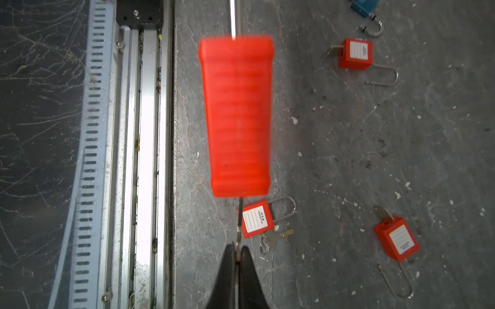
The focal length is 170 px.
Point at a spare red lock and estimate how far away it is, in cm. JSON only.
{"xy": [257, 219], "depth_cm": 24.3}
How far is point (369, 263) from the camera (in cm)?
26.3
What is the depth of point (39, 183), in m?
0.250
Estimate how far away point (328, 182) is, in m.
0.275
